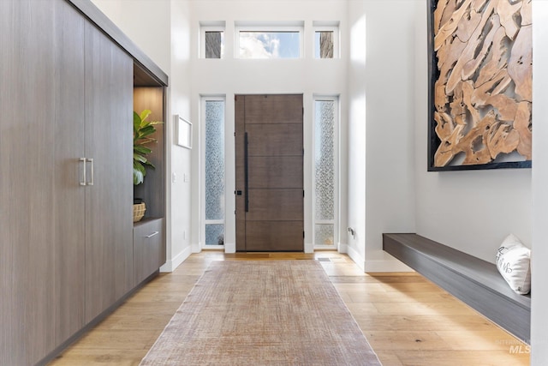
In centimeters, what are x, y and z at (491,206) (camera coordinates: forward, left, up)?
(224, -152, -16)

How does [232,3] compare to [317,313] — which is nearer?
[317,313]

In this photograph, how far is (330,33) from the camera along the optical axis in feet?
14.7

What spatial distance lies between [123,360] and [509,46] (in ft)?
9.55

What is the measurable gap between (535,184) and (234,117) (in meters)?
3.64

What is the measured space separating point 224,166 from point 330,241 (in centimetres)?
181

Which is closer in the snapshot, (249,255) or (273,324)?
(273,324)

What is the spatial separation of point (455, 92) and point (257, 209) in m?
2.71

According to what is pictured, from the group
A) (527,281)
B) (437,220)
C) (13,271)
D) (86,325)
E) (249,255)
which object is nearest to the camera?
(13,271)

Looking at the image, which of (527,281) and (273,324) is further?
(273,324)

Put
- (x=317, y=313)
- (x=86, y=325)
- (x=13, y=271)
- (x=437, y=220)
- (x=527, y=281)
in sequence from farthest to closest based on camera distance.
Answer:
(x=437, y=220)
(x=317, y=313)
(x=86, y=325)
(x=527, y=281)
(x=13, y=271)

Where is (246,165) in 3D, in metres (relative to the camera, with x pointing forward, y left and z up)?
(4.38, 0.38, 0.23)

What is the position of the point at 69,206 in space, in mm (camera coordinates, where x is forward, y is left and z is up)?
(1775, 1129, -128)

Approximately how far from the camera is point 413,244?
9.36 ft

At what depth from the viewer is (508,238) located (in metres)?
1.99

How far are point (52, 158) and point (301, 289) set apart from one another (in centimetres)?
215

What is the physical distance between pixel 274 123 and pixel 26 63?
314 cm

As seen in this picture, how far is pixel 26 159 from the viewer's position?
4.76 feet

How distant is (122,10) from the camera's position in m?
3.47

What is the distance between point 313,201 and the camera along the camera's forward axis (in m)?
4.45

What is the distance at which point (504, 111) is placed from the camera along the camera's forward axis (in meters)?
2.00

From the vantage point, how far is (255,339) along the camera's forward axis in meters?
1.98

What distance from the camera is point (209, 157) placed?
4.48m
